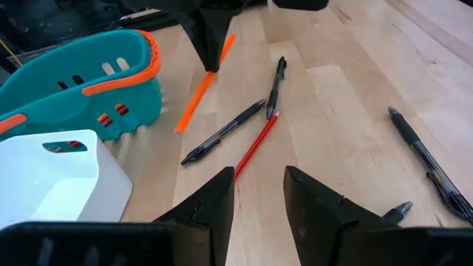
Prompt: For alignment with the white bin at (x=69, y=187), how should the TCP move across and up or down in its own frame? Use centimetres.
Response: left 22.7 and down 11.0

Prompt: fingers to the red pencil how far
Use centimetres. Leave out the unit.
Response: 20.3

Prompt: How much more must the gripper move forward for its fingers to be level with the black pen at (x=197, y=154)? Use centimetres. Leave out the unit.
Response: 17.1

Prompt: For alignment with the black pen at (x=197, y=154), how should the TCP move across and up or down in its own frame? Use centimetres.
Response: left 6.1 and down 6.6

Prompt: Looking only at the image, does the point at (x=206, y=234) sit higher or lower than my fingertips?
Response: lower

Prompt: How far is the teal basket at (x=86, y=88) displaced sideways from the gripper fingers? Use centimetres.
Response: left 18.2

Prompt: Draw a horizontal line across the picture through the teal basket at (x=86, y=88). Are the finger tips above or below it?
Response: below

